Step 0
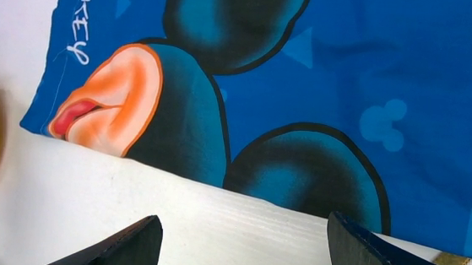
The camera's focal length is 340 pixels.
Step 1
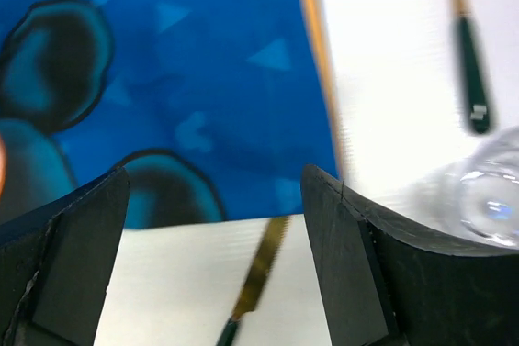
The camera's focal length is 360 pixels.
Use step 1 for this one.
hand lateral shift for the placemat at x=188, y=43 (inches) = left by 1
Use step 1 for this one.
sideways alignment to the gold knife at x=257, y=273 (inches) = right by 1
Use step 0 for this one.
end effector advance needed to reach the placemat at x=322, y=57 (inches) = 6
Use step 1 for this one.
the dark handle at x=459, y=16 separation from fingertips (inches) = 9
